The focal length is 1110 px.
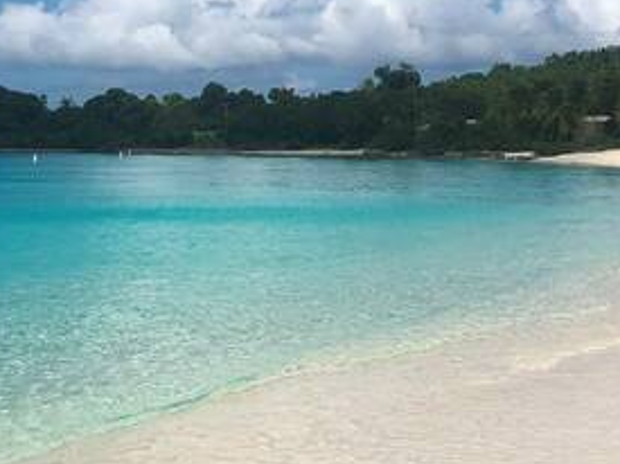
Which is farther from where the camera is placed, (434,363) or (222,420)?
(434,363)

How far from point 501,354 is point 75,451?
6.39m

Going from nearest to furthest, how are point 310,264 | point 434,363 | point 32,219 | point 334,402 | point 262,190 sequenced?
1. point 334,402
2. point 434,363
3. point 310,264
4. point 32,219
5. point 262,190

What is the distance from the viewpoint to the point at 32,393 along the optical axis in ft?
39.1

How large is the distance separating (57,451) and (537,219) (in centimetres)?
3175

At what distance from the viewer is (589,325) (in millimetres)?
16640

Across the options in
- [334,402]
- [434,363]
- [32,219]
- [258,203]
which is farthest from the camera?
[258,203]

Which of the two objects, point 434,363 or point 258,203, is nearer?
point 434,363

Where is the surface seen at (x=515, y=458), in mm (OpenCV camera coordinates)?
(1643, 1842, 9355)

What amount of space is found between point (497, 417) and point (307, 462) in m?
2.38

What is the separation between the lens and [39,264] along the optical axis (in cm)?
2528

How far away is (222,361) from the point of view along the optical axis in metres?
13.9

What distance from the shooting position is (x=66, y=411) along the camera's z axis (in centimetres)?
1116

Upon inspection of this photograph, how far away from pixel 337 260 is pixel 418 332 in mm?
10449

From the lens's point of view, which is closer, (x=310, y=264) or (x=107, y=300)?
(x=107, y=300)

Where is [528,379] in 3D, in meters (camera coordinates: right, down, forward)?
(2.37, 1.62, 12.64)

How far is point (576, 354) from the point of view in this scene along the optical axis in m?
14.2

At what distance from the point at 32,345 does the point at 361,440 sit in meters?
6.40

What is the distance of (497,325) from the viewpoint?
16682 millimetres

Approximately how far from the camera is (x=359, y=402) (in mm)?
11482

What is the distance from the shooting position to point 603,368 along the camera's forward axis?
1331cm

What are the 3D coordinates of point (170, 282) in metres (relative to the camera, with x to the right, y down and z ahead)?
(-2.79, 1.01, 21.92)

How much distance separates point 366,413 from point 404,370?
7.56 ft
